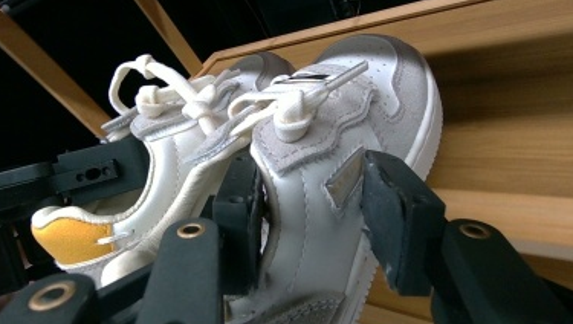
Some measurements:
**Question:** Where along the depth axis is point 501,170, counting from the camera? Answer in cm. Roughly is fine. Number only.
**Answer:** 15

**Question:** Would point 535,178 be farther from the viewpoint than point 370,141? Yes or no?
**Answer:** yes

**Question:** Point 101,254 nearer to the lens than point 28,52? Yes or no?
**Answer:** yes

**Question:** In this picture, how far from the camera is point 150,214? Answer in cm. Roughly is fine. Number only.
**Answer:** 12

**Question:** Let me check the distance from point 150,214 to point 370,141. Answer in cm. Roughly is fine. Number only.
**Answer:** 8

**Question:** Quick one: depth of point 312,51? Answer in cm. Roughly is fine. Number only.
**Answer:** 32

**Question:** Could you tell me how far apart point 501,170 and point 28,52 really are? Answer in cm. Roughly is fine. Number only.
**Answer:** 35

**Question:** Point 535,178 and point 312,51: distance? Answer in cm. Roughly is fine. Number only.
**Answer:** 23

